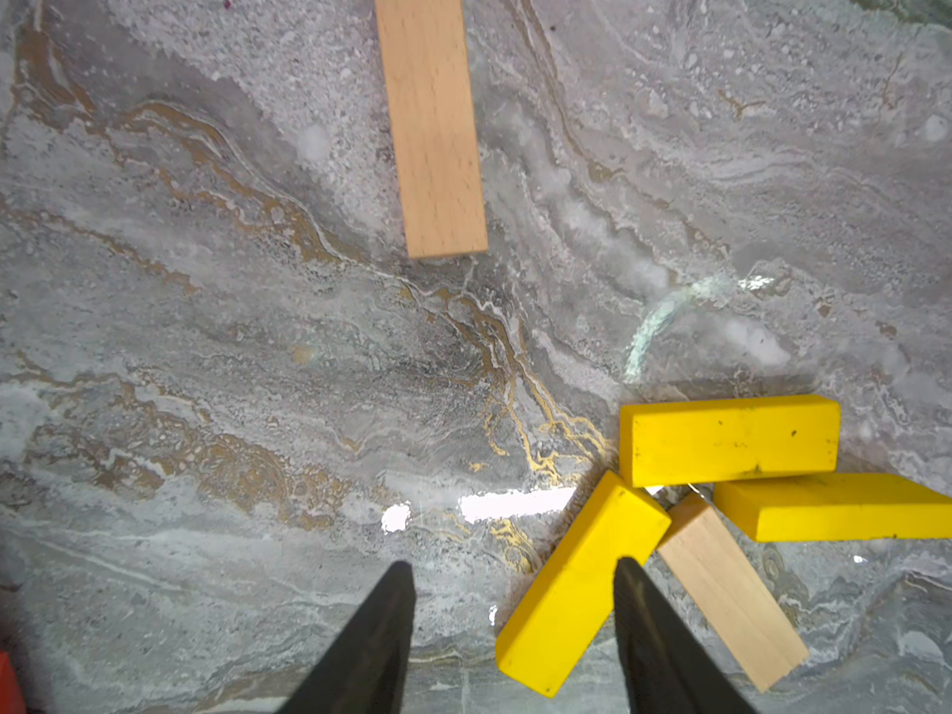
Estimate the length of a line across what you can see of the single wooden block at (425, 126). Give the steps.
True size ≈ 2.9 cm
Opposite edges: (391, 130), (475, 121)
Size in pixels = √((475 − 391)² + (130 − 121)²) = 84 px
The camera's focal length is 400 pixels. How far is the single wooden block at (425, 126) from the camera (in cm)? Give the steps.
Distance from the camera = focal length × true size ÷ size in pixels = 400 × 2.9 ÷ 84 = 13.8 cm
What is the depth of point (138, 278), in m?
0.150
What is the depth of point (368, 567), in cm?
17.3
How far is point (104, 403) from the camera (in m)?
0.155
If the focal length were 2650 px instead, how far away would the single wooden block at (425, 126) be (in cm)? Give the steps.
Distance from the camera = focal length × true size ÷ size in pixels = 2650 × 2.9 ÷ 84 = 91.5 cm
